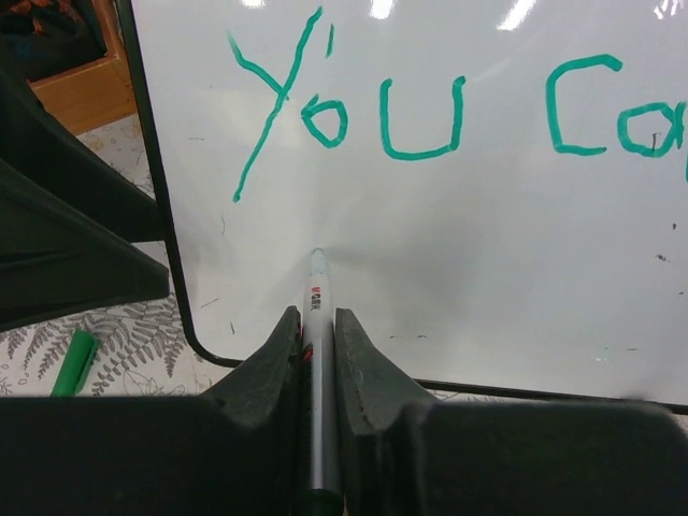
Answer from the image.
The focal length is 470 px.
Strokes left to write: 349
Query: distance from camera to the whiteboard @ (507, 268), in inches?
Result: 7.8 in
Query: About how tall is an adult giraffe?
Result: An adult giraffe is usually about 4.3 to 5.7 metres tall.
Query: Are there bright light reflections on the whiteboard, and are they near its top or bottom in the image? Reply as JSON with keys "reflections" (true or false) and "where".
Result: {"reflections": true, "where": "top"}
Query: Which is closer to the camera if you compare pixel (653, 345) and pixel (683, 174)?
Result: pixel (683, 174)
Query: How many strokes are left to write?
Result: 349 strokes
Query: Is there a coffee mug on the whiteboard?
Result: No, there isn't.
Query: Is pixel (215, 323) at less than 4 in from the camera?
Result: no
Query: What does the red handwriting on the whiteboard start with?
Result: The handwriting is green; it starts with "You".
Query: Depth to the marker @ (316, 296), please. I need it in inches.
Result: 6.4 in
